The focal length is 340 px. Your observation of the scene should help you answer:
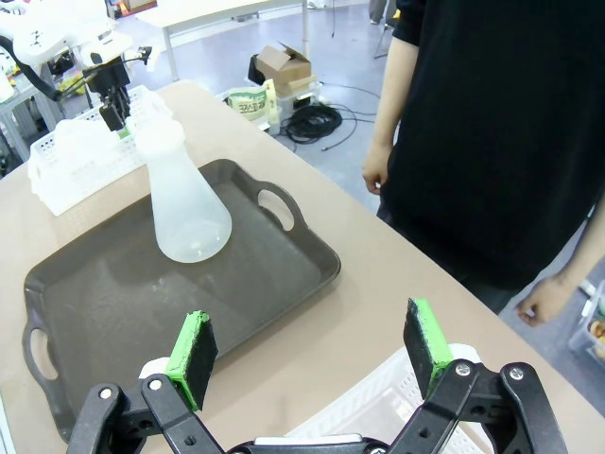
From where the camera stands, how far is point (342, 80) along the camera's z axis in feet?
8.612

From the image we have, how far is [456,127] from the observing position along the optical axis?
41.4 cm

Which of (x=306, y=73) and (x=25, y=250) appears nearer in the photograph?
(x=25, y=250)

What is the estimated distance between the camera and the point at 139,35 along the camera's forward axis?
4003mm

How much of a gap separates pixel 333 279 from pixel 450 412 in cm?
30.7

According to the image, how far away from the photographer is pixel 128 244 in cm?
45.5

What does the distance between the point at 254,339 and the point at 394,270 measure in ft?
0.620

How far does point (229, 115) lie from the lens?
667 mm

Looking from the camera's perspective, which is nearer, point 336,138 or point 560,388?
point 560,388

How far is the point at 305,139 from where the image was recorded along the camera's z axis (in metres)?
2.074

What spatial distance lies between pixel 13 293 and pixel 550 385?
0.768 metres

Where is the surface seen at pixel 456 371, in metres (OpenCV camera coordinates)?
(0.044, 0.040, 0.088)

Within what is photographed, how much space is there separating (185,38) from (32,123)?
247.0 cm

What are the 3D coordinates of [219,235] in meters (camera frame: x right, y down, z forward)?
(-0.107, 0.000, 0.429)

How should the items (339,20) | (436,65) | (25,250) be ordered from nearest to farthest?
1. (436,65)
2. (25,250)
3. (339,20)

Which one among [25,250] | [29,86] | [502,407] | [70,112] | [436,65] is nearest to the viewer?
[502,407]

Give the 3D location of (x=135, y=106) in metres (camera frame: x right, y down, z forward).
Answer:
(-0.375, -0.287, 0.664)

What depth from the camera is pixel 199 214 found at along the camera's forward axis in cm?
39.2

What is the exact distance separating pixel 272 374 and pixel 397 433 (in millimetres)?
144

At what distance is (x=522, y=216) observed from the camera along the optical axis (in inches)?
15.65

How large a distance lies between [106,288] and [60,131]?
351mm

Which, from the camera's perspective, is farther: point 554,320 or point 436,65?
point 554,320

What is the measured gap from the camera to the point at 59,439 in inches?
10.85
